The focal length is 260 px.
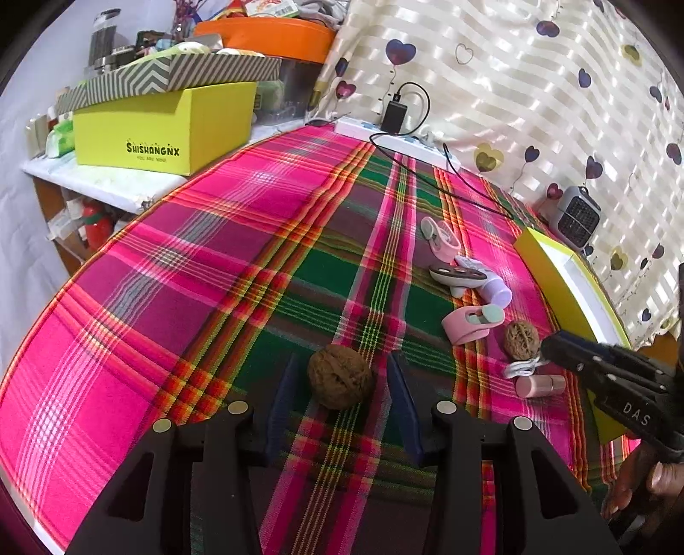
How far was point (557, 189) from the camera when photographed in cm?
45.2

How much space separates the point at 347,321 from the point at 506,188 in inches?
23.61

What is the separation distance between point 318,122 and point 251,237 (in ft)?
1.37

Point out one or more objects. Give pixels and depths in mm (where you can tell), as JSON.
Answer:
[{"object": "brown walnut", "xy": [340, 377], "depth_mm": 106}, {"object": "yellow box", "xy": [163, 128], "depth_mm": 184}, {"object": "pink tube", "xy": [541, 385], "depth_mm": 135}, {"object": "power strip", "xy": [393, 143], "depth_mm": 434}, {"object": "small heater", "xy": [575, 216]}]

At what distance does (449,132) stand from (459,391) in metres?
0.55

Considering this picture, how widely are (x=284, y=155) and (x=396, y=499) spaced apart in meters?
0.35

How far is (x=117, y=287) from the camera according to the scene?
12.4 cm

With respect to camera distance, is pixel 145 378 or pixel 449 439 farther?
pixel 145 378

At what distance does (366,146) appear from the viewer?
41.6 cm

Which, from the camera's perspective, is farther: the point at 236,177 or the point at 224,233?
the point at 236,177

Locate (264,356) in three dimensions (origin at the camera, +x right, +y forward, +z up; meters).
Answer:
(-0.039, 0.126, -0.033)

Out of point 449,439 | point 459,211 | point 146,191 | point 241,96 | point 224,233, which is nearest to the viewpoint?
point 449,439

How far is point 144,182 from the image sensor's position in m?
0.21

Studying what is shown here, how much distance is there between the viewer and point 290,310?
14.9 cm

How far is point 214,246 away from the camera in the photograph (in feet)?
0.55

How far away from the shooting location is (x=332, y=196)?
24.7 cm

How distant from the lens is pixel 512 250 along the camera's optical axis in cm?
28.8

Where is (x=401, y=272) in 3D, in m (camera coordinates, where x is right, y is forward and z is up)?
(0.044, 0.193, 0.014)
